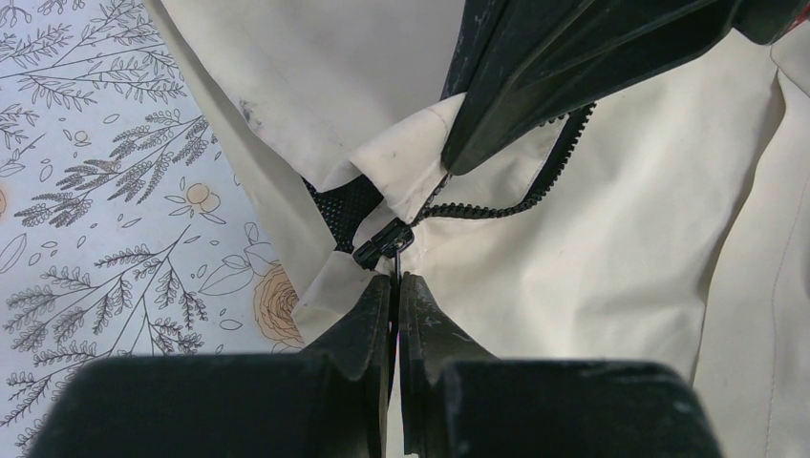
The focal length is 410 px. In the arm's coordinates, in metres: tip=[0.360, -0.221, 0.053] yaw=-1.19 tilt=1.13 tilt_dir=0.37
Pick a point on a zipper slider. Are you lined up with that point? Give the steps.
Zipper slider: at (392, 239)
Going straight down, the gripper lands at: (400, 295)
Gap right in the picture ≈ -0.003 m
Gap up in the picture ≈ 0.012 m
Picture right, in the arm's axes = (cos(yaw), sin(yaw)) = (cos(-1.19), sin(-1.19)) = (0.372, -0.928)
Picture up, in the arm's axes = (-sin(yaw), cos(yaw)) = (0.928, 0.372)
Move = gap right × picture right + gap up × picture up = -0.003 × (0.372, -0.928) + 0.012 × (0.928, 0.372) = (0.010, 0.007) m
Target = tip + move = (0.360, -0.221) + (0.010, 0.007) = (0.370, -0.214) m
Distance to move = √(0.010² + 0.007²) = 0.012 m
Lined up (within 0.02 m)? 0.012 < 0.02, so yes
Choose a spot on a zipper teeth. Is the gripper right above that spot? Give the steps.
Zipper teeth: at (448, 210)
Going straight down, the gripper lands at: (400, 295)
Gap right in the picture ≈ 0.019 m
Gap up in the picture ≈ 0.031 m
Picture right, in the arm's axes = (cos(yaw), sin(yaw)) = (cos(-1.19), sin(-1.19)) = (0.372, -0.928)
Picture up, in the arm's axes = (-sin(yaw), cos(yaw)) = (0.928, 0.372)
Move = gap right × picture right + gap up × picture up = 0.019 × (0.372, -0.928) + 0.031 × (0.928, 0.372) = (0.036, -0.006) m
Target = tip + move = (0.360, -0.221) + (0.036, -0.006) = (0.396, -0.227) m
Distance to move = √(0.036² + (-0.006)²) = 0.036 m
Lined up (within 0.02 m)? 0.036 ≥ 0.02, so no
